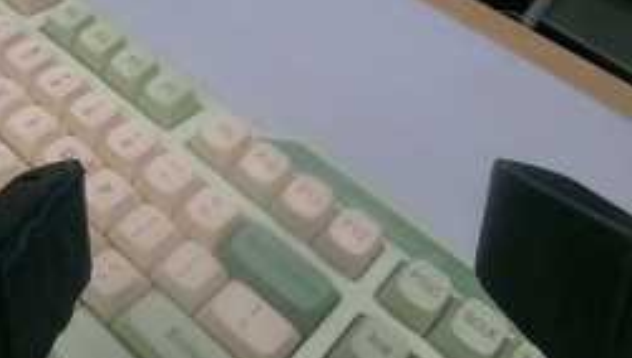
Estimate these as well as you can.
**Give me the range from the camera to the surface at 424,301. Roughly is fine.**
17 cm

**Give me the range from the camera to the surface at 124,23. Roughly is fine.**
28 cm

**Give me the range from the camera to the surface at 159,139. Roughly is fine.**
19 cm

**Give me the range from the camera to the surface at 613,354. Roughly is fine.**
8 cm

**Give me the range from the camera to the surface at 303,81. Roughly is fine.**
29 cm

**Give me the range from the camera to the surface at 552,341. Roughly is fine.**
9 cm

